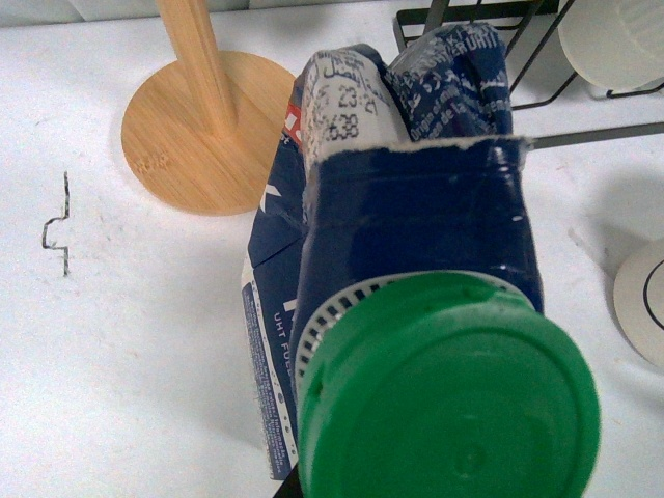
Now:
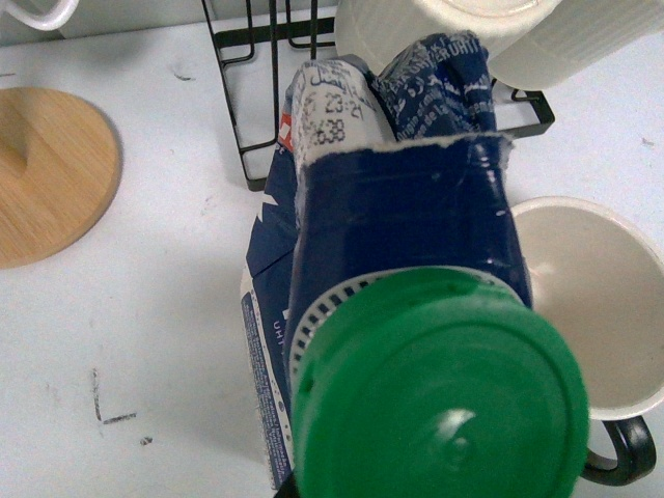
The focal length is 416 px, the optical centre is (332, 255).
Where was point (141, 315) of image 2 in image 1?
hidden
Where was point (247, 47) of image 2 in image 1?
[420, 26]
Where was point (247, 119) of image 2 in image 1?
hidden
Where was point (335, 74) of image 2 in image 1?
moved
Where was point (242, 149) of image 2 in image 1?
hidden
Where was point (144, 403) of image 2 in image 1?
hidden
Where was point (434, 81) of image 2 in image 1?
moved
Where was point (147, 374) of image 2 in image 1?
hidden
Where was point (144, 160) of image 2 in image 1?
hidden
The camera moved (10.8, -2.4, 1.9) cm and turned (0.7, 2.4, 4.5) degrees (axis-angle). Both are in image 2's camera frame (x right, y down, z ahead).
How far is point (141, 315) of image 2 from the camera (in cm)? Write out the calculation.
Match in image 1: hidden, so can't triangulate
Depth by eye ≈ 24.0 cm
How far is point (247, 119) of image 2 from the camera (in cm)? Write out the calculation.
Match in image 1: hidden, so can't triangulate
Depth by eye ≈ 28.7 cm
